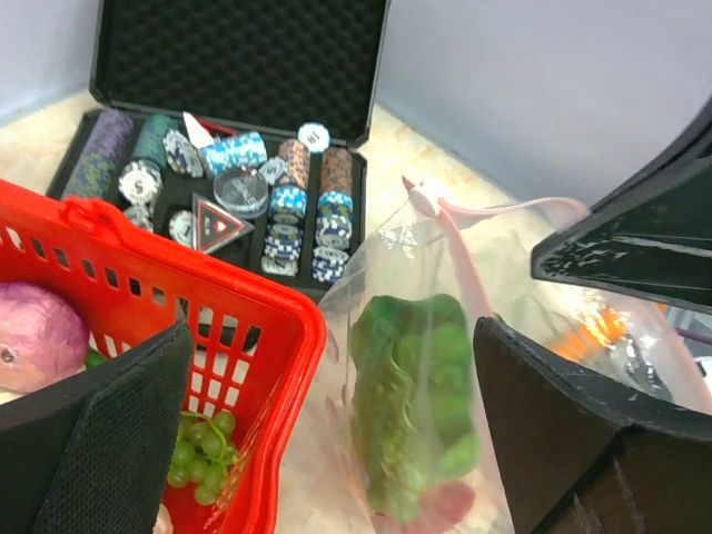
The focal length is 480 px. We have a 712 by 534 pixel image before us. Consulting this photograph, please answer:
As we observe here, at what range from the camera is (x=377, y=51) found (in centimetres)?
58.9

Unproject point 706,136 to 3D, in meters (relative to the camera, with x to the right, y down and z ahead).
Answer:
(0.130, -0.048, 0.181)

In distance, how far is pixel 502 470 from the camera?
4.90 inches

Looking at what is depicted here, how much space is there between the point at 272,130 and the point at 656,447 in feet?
1.853

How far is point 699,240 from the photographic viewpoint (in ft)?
0.631

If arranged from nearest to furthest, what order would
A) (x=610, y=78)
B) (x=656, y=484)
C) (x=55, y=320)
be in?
(x=656, y=484) → (x=55, y=320) → (x=610, y=78)

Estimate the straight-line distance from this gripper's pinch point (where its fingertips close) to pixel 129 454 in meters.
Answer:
0.069

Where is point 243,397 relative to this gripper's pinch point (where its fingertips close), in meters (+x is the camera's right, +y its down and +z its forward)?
(-0.078, 0.078, 0.207)

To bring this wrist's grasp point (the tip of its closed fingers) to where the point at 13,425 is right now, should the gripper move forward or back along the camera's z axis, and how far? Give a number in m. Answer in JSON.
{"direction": "back", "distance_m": 0.082}

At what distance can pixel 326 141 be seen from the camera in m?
0.585

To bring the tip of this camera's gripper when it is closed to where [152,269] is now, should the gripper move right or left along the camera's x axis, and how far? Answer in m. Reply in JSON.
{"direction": "left", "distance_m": 0.107}

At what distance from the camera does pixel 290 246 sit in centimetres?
50.0

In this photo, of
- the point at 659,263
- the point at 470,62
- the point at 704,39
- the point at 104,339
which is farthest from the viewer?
the point at 470,62

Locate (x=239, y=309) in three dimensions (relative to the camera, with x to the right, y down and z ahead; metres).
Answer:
(-0.065, 0.024, 0.268)

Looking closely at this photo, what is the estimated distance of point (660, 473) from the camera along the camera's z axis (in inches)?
2.56

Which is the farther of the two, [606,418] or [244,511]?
[244,511]

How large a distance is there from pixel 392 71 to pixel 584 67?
28.8 centimetres

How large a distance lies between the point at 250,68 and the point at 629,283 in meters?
0.515

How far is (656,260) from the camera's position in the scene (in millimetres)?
200

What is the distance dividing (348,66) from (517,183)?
0.314 m

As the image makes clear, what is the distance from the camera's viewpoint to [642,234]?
0.199 m

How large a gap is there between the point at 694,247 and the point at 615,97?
49.5 cm

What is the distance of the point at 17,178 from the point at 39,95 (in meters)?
0.142

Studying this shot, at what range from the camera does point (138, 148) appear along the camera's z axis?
0.502 metres

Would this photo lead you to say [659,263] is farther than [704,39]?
No

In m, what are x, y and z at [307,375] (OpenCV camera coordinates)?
(-0.024, 0.053, 0.236)
